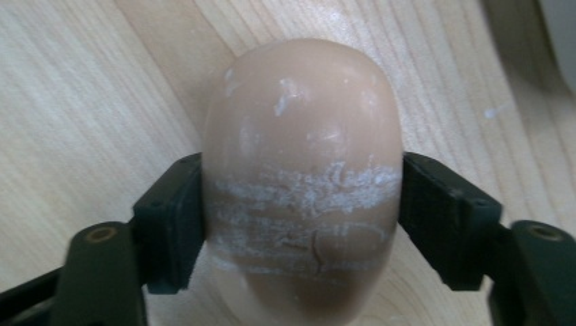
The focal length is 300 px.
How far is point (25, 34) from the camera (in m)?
0.090
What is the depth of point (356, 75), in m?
0.066
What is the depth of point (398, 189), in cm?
7.4
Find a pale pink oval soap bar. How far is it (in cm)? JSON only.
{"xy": [303, 154], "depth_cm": 6.3}
